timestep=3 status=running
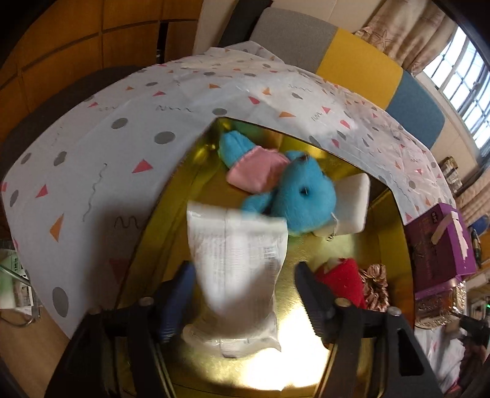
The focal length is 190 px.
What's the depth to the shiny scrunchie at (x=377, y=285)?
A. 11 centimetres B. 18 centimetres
B
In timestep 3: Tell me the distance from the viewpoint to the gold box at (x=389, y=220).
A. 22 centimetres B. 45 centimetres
A
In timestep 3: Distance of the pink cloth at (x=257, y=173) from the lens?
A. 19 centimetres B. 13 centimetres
A
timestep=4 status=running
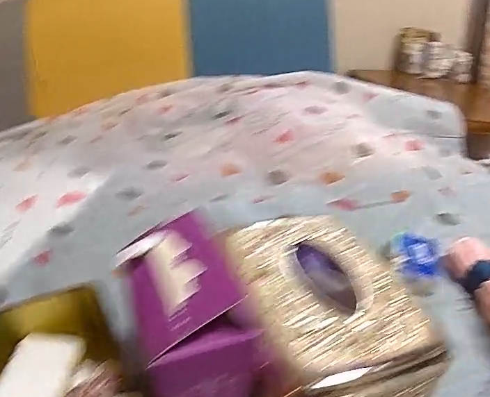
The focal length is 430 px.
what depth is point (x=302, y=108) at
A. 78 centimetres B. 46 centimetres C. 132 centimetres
A
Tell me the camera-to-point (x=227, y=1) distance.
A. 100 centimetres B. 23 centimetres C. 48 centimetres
A
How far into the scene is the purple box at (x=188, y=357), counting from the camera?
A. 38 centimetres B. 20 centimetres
B
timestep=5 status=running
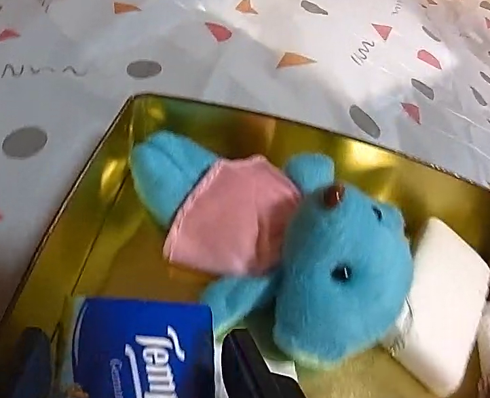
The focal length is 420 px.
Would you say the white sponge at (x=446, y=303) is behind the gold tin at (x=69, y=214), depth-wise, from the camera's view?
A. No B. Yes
B
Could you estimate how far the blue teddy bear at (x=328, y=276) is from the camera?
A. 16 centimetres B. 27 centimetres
A
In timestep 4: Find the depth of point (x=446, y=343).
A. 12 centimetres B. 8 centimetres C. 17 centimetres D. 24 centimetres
D
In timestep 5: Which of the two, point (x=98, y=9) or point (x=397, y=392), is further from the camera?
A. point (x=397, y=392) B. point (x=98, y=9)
B
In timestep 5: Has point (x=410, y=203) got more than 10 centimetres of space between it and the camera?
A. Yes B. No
A
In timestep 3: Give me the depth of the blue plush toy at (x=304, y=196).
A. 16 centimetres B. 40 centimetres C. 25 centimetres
A
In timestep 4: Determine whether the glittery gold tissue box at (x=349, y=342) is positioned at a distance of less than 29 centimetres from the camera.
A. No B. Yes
B
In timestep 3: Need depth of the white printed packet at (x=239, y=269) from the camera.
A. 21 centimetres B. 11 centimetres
B
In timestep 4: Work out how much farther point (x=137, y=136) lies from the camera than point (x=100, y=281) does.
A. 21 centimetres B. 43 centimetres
B
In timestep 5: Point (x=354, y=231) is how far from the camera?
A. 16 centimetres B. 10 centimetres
A
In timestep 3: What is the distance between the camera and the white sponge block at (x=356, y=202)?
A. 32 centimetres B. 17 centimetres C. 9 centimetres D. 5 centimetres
B
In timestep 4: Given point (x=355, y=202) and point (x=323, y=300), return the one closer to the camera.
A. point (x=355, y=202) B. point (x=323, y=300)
B
